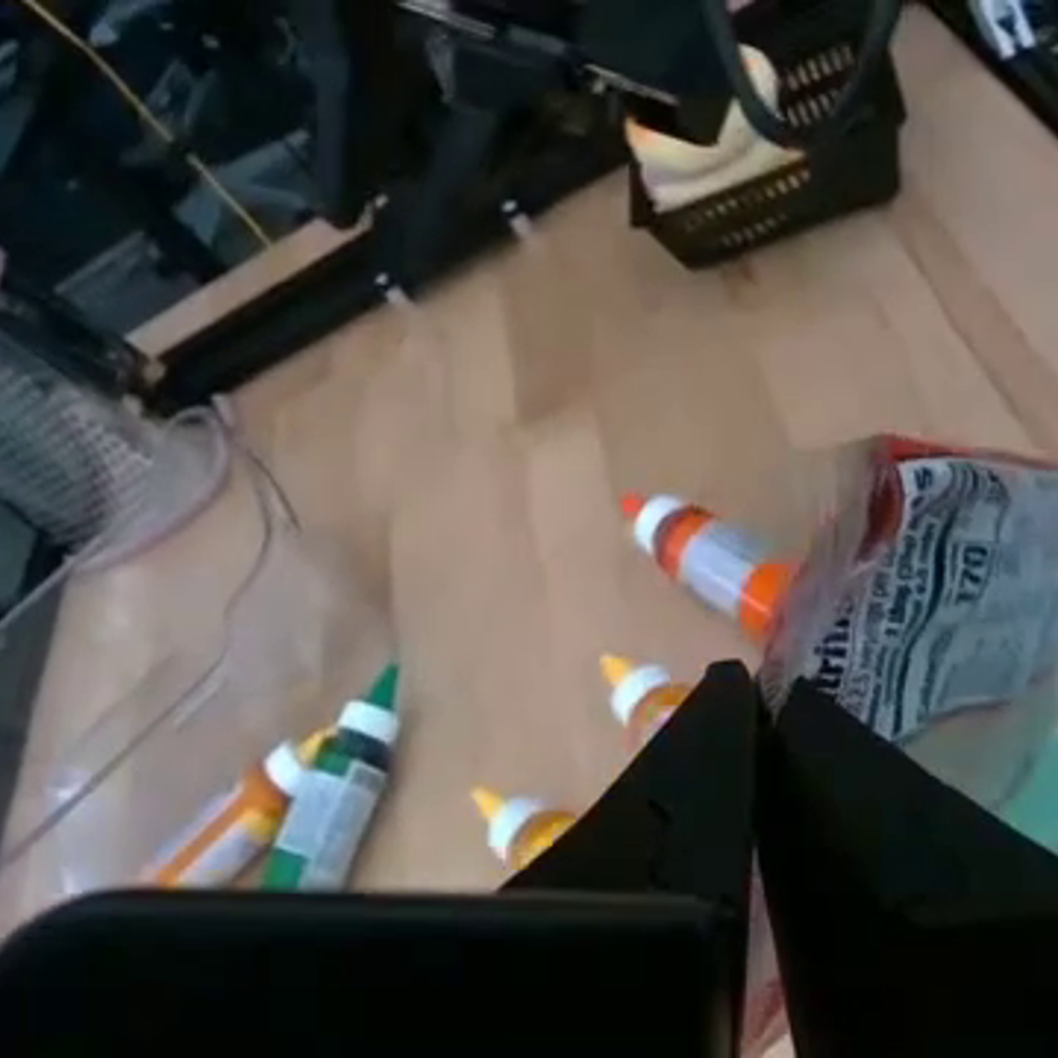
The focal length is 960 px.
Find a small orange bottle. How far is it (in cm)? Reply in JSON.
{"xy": [709, 556], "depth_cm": 40.6}
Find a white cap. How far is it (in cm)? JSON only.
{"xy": [650, 677], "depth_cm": 39.4}
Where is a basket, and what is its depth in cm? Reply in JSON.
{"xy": [844, 177], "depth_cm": 51.1}
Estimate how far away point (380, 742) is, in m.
0.451
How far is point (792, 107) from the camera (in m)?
0.526
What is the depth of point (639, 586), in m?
0.457
